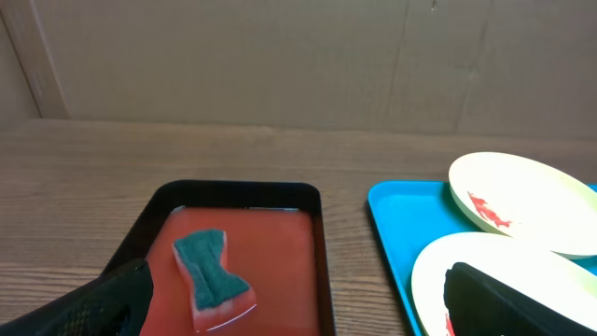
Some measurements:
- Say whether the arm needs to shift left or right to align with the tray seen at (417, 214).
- From what I can see, right.
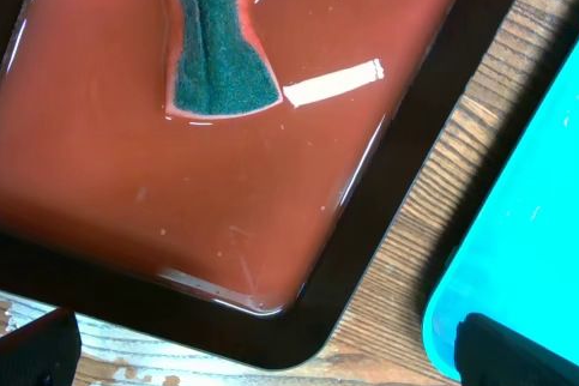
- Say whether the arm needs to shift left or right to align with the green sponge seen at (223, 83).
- From what I can see, left.
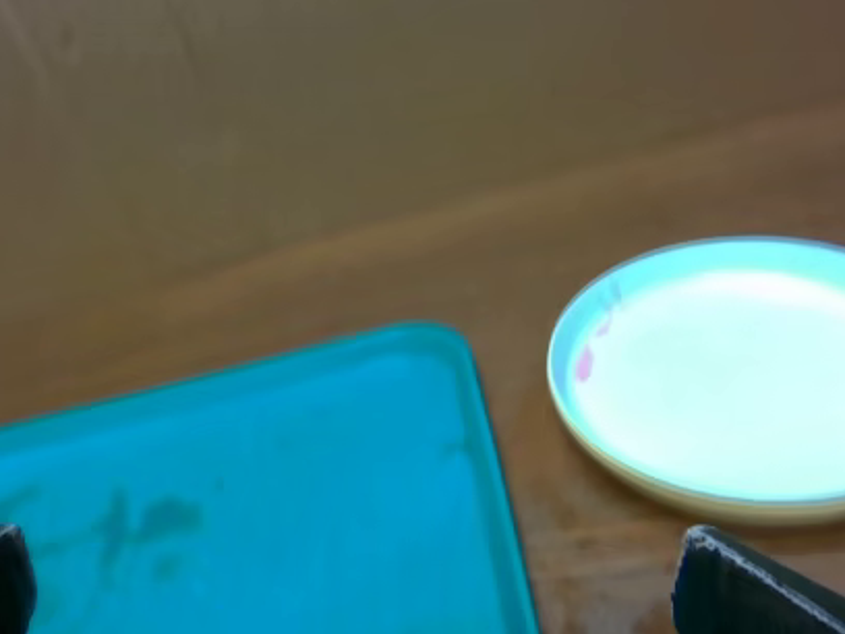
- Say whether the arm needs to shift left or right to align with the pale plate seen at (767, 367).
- From what I can see, right.
